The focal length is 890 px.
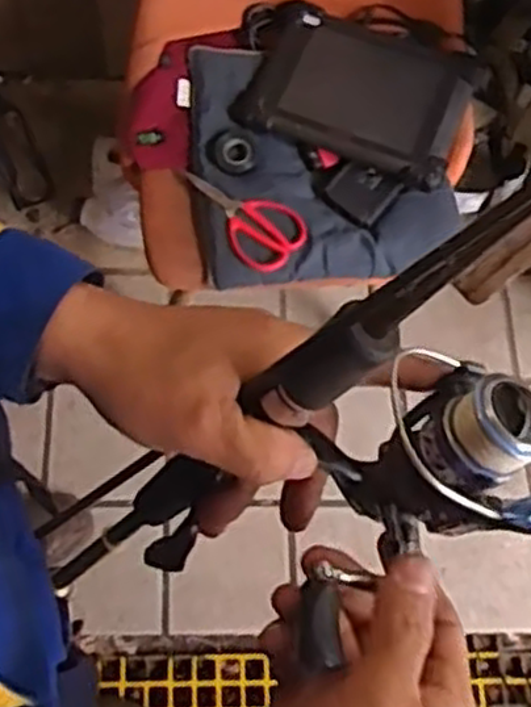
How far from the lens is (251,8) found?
129.3cm

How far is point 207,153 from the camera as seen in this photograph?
4.166ft

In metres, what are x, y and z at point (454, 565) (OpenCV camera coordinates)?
(0.307, 0.342, 1.561)

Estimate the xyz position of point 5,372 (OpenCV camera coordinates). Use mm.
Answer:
(-120, 8, 409)

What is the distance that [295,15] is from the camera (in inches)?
51.01

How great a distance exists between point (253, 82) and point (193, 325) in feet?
3.168

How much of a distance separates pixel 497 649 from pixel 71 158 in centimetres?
125.0

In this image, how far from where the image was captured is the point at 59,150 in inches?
74.14

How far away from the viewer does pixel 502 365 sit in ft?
5.621

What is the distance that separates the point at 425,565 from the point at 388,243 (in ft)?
2.968

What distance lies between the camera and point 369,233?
4.131ft

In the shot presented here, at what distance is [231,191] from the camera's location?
1.254 meters

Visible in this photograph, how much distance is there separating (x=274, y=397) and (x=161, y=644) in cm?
120.4

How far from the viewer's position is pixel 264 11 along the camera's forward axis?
1.311 meters

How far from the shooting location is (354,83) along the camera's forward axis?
124.8 centimetres

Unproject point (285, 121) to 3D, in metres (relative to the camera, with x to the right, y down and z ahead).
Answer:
(0.028, -0.334, 1.250)
